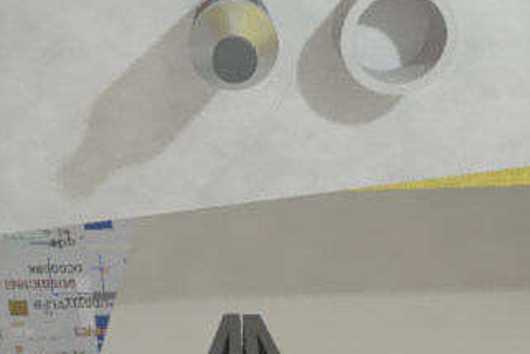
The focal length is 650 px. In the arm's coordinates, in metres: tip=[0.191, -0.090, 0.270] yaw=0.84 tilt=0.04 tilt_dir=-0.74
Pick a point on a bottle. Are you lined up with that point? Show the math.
Bottle: at (233, 38)
Spot straight below the gripper: (228, 51)
Gap right in the image ≈ 0.003 m
Gap up in the image ≈ 0.008 m
Image right, in the arm's axes = (cos(yaw), sin(yaw)) = (cos(0.84), sin(0.84)) = (0.667, 0.745)
Image up, in the arm's axes = (-sin(yaw), cos(yaw)) = (-0.745, 0.667)
Move = gap right × image right + gap up × image up = 0.003 × (0.667, 0.745) + 0.008 × (-0.745, 0.667) = (-0.004, 0.008) m
Goal = tip + move = (0.191, -0.090) + (-0.004, 0.008) = (0.187, -0.082) m
Length of the move = √((-0.004)² + 0.008²) = 0.009 m
Lined up (within 0.02 m)? 0.009 < 0.02, so yes
